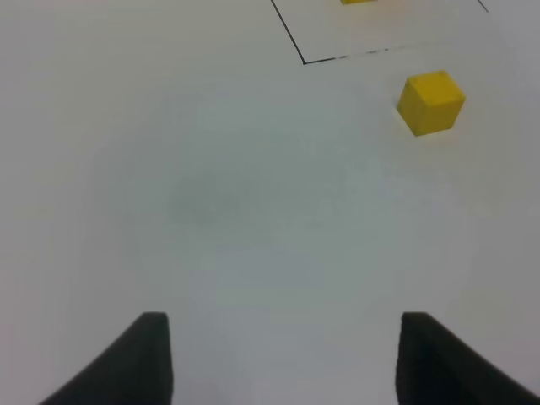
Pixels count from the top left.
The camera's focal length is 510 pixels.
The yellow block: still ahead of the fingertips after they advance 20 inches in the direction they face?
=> no
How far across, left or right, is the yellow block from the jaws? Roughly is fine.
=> right 5 inches
